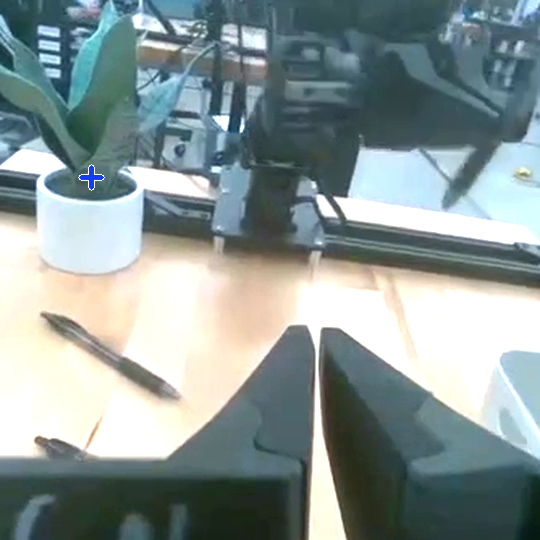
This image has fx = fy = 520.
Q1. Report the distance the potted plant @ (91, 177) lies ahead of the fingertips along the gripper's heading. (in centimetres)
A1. 37.8 cm

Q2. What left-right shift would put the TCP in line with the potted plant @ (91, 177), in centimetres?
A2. Left: 15.9 cm

